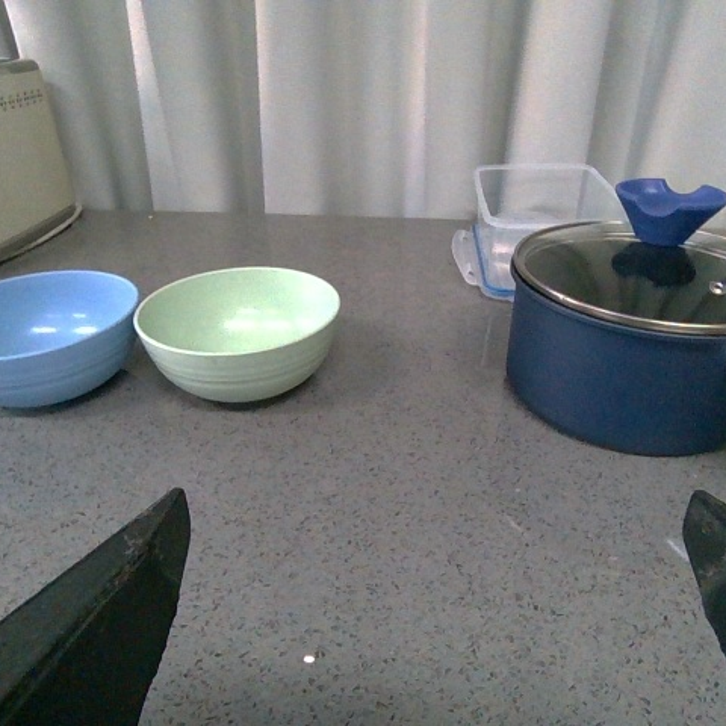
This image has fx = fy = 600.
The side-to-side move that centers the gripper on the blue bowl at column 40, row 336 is 10.1 inches to the left.
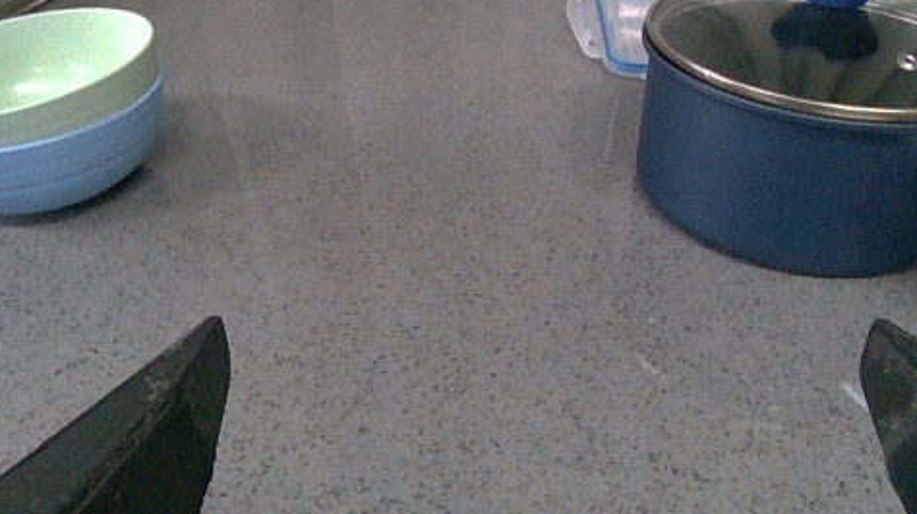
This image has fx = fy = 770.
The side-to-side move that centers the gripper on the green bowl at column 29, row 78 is 10.3 inches to the left.
